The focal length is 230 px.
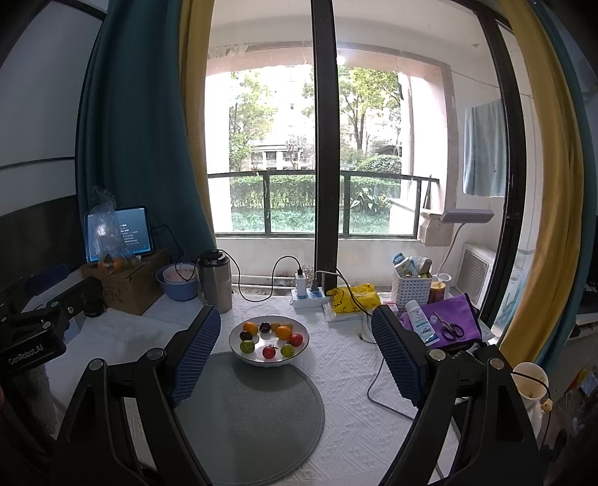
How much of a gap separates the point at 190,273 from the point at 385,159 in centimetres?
192.5

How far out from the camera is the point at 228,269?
1.981 feet

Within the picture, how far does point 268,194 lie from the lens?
2.120m

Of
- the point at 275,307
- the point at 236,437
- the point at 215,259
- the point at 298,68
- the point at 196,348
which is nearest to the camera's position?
the point at 196,348

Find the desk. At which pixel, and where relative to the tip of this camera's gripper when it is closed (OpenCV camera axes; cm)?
(347, 374), offset (10.3, 22.1, 26.8)

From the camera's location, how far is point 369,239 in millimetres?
2139

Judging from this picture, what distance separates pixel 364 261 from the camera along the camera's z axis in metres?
2.153

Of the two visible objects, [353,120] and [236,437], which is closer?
[236,437]

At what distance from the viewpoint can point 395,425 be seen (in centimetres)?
26.3

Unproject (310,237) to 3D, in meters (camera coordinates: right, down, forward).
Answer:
(0.143, -0.061, 2.178)

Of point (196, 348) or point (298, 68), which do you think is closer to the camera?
point (196, 348)

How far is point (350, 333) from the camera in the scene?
1.721 ft

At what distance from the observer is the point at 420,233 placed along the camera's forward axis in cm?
208.6

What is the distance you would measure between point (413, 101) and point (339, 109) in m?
1.753

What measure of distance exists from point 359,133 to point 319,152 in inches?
59.03

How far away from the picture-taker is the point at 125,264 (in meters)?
0.532

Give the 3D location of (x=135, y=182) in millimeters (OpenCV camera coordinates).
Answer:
(-557, -217, 643)

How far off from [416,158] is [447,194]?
46.5cm
